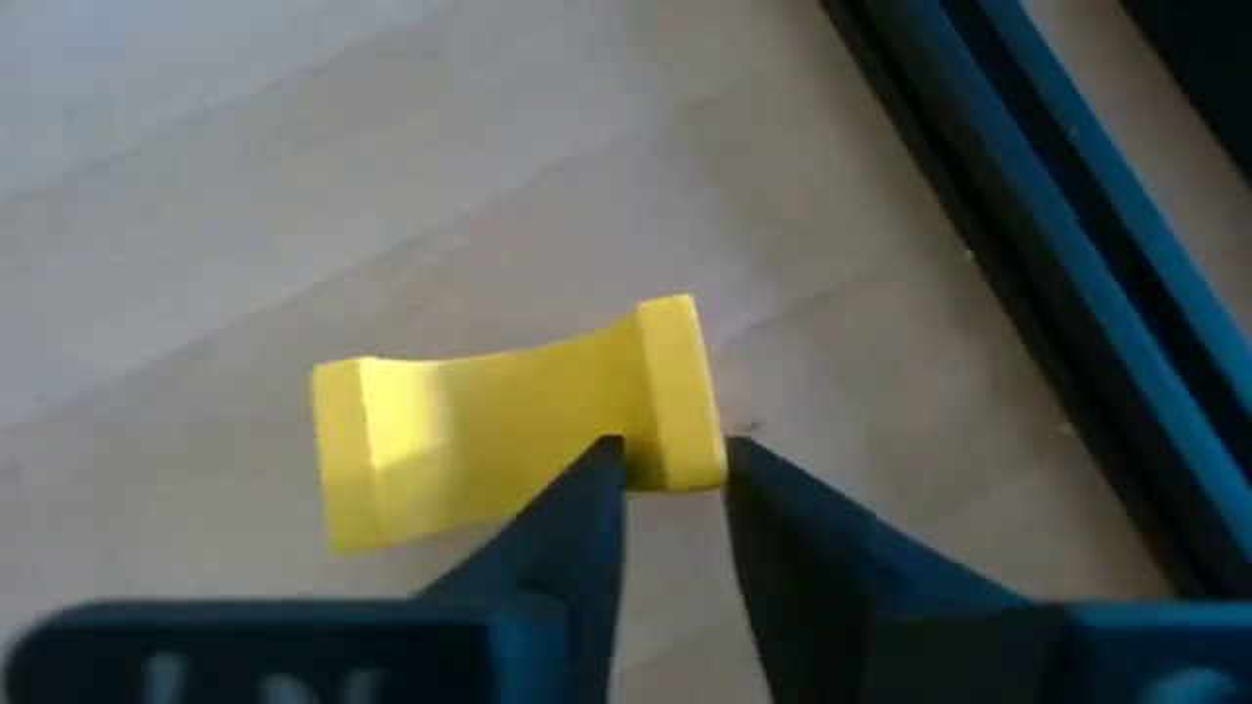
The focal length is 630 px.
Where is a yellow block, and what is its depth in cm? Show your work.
Pixel: (450, 433)
Edge pixels: (322, 458), (711, 388)
Apparent size = √((711 - 322)² + (458 - 388)²) = 395 px
Real size ≈ 6.2 cm
Distance = focal length · real size / apparent size = 630 · 6.2 / 395 = 9.9 cm
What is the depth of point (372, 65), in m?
0.139
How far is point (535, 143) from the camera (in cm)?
13.2
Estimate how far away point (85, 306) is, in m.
0.137
